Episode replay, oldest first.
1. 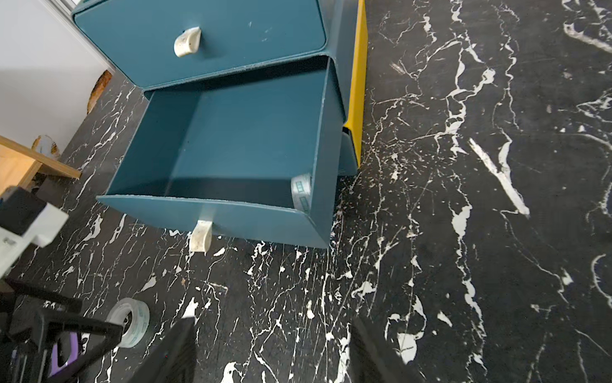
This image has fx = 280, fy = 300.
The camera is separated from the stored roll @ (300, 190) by 0.188 m.
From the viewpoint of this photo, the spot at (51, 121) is 0.577 m away.
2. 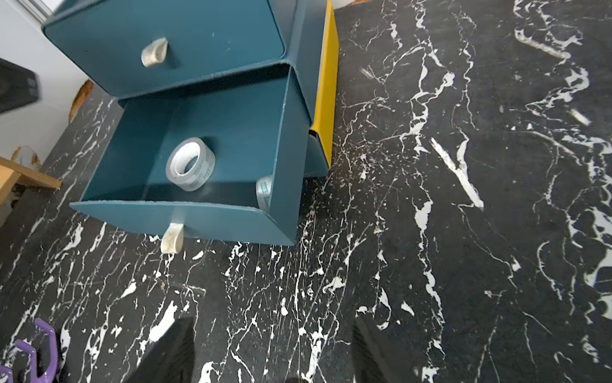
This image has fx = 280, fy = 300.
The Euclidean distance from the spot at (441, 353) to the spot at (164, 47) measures 0.296 m.
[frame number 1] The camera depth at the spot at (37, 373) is 0.196 m.
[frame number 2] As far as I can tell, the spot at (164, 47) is 0.190 m from the camera.
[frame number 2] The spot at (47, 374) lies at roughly 0.305 m from the camera.
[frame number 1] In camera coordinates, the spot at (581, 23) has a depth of 0.318 m.
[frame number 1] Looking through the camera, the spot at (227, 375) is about 0.264 m away.
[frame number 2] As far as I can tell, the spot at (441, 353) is 0.231 m from the camera.
